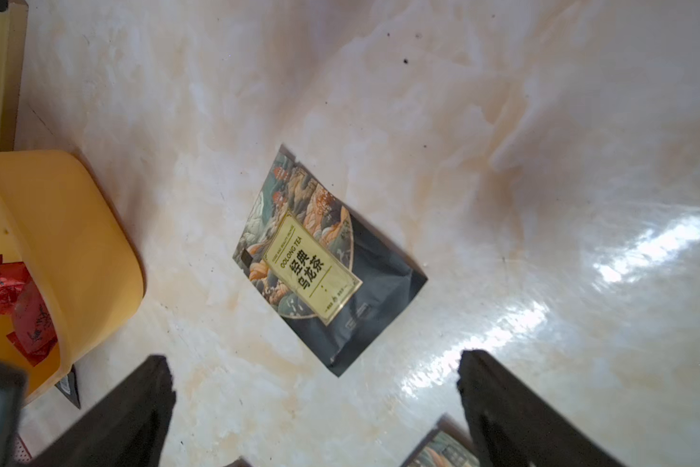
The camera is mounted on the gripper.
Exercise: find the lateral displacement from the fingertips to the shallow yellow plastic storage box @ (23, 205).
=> 0.188 m left
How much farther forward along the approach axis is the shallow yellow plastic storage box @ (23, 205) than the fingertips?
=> ~0.117 m
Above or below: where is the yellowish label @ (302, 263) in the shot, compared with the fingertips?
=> above
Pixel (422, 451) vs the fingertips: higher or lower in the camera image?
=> lower
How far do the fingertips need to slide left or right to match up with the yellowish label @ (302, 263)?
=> 0.006 m left
